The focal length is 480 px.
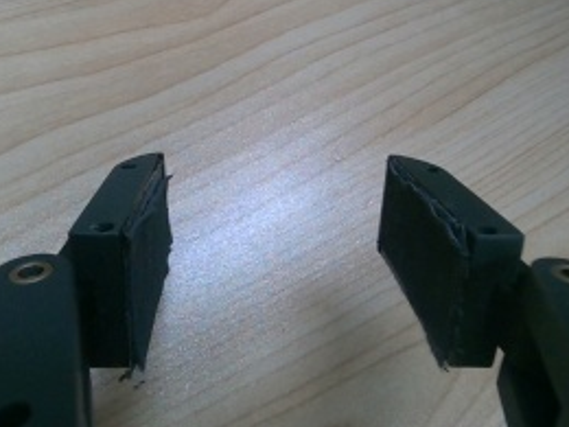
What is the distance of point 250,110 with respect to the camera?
14.0 cm

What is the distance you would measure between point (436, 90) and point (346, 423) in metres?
0.113

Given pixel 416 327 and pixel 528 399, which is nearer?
pixel 528 399

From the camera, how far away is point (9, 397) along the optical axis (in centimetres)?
4.9

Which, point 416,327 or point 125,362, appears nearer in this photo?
point 125,362

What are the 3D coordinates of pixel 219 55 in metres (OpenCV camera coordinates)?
(-0.020, -0.050, 0.147)

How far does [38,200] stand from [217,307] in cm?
5.0

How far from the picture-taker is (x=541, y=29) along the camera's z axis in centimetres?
20.0

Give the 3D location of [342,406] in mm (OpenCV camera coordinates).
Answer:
(13, 43, 109)

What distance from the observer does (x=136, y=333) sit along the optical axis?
7.8 centimetres

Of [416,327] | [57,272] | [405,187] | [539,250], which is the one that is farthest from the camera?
[539,250]

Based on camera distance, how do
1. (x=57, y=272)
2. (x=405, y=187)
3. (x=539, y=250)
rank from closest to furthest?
(x=57, y=272) < (x=405, y=187) < (x=539, y=250)

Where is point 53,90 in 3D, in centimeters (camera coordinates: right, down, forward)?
(-6.3, -3.4, 12.4)

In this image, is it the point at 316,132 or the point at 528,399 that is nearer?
the point at 528,399

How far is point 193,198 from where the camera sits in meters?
0.122

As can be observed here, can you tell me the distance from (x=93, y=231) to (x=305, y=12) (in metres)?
0.125

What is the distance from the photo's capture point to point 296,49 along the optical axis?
157 millimetres

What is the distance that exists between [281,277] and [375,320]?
0.085ft

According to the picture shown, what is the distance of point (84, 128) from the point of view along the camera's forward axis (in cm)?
12.2

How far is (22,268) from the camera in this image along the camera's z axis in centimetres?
6.9

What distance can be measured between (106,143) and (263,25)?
70 millimetres

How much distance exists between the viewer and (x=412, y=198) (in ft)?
0.298

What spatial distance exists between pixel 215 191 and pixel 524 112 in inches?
4.60
